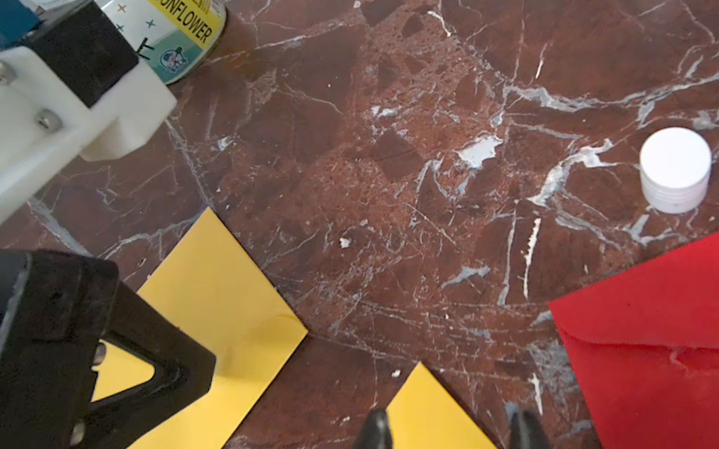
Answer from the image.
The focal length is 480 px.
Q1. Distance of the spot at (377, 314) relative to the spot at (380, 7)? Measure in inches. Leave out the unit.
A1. 7.2

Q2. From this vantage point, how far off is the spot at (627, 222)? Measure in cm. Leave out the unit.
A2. 17.6

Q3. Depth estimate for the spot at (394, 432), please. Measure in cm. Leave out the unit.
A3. 19.6

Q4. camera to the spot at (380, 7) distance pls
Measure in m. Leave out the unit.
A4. 0.298

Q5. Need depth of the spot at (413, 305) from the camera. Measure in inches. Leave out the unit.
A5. 8.4

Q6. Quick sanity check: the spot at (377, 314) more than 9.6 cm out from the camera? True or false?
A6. true

